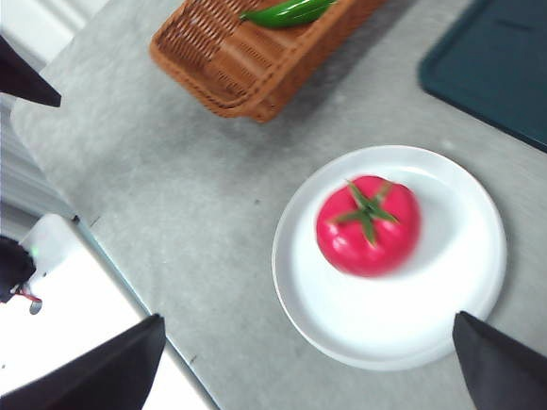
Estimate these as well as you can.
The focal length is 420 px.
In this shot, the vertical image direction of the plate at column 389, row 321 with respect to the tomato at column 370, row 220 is down.
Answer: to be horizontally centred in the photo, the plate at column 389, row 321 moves left.
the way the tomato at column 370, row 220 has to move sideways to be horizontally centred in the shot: left.
